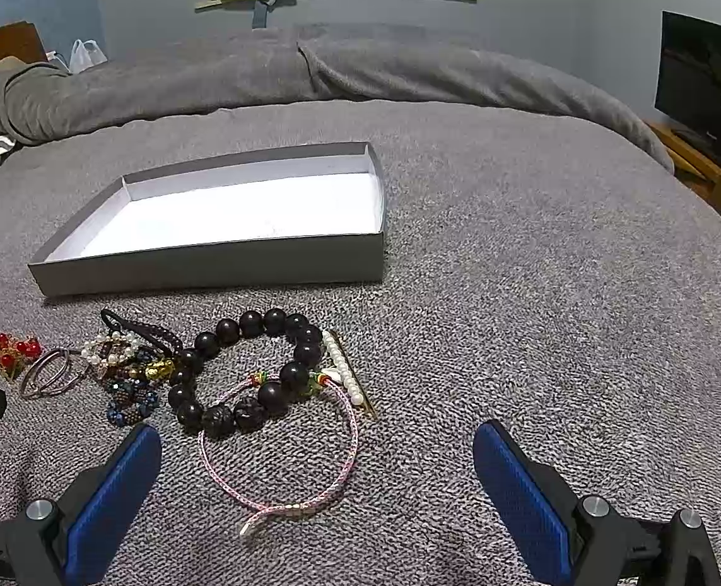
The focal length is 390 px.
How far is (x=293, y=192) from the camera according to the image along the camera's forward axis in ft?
1.205

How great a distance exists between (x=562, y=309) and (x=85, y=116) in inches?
42.32

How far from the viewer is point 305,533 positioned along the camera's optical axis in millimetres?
137

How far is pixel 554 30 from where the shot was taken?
1.778 m

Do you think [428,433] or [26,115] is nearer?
[428,433]

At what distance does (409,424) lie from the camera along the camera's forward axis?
0.172m

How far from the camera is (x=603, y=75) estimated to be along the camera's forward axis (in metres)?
1.609

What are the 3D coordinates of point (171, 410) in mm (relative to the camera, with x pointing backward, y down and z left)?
(-175, 60, 96)

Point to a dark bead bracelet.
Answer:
(249,371)

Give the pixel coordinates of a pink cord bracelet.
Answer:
(284, 456)

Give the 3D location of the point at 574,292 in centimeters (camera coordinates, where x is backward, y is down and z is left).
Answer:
(-24.4, -0.3, -15.2)

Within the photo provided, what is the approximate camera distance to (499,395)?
183 millimetres

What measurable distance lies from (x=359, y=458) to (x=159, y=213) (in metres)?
0.332

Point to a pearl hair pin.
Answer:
[350,374]

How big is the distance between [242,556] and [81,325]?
0.206m

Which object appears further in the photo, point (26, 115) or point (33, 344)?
point (26, 115)

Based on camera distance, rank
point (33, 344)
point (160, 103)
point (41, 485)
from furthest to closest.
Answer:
point (160, 103)
point (33, 344)
point (41, 485)

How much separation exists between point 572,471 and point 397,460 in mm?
88

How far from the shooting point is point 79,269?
238 mm

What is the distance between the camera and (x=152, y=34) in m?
1.734
